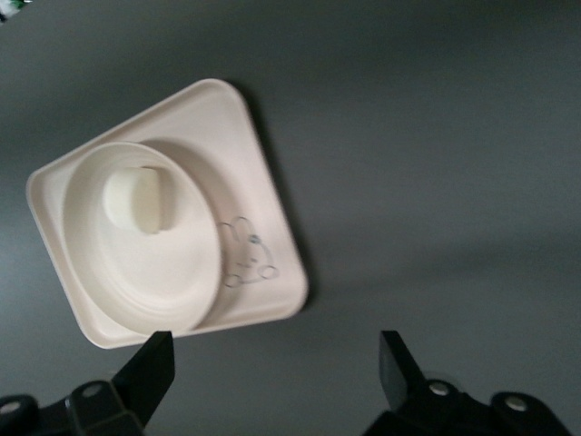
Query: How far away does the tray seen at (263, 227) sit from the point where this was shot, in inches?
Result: 12.7 inches
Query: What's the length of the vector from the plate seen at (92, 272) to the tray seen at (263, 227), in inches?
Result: 9.2 inches
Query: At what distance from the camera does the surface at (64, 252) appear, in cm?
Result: 42.0 centimetres
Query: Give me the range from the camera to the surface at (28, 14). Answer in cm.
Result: 36.3 centimetres
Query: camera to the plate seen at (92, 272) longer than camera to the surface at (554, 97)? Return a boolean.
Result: True
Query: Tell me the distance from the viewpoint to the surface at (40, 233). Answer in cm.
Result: 42.7 centimetres
